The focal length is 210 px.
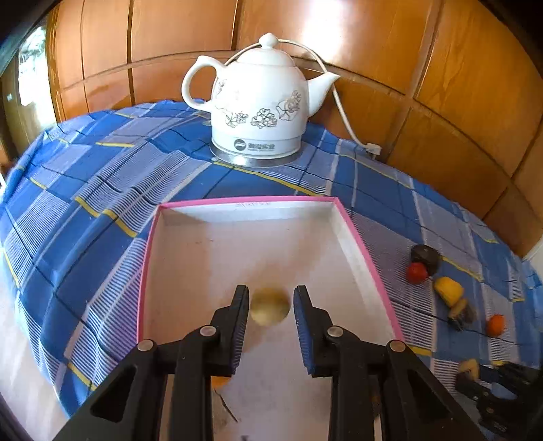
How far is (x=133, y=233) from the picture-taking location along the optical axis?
0.193 m

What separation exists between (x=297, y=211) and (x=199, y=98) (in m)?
0.456

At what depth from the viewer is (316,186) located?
276 millimetres

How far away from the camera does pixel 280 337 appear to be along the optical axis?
149 mm

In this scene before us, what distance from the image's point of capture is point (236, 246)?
0.197 m

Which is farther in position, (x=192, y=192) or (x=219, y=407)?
(x=192, y=192)

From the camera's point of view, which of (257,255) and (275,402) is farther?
(257,255)

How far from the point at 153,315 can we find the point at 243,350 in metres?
0.074

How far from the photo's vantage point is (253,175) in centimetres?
27.4

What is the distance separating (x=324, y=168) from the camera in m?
0.315

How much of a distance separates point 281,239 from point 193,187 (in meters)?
0.131

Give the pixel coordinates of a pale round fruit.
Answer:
(270, 306)

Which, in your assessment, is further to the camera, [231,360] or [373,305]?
[373,305]

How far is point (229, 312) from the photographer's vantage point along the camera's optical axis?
0.085m

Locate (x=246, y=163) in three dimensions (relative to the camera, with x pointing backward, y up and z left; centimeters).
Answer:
(-28.8, 10.5, 3.3)

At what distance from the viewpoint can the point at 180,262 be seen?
0.580 ft

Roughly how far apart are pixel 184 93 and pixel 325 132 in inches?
12.04

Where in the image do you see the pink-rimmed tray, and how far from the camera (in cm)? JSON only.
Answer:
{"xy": [353, 231], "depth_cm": 19.3}

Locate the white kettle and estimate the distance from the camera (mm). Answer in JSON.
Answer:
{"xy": [258, 102], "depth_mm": 221}

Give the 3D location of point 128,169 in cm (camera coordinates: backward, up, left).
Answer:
(-24.6, 10.0, 21.0)
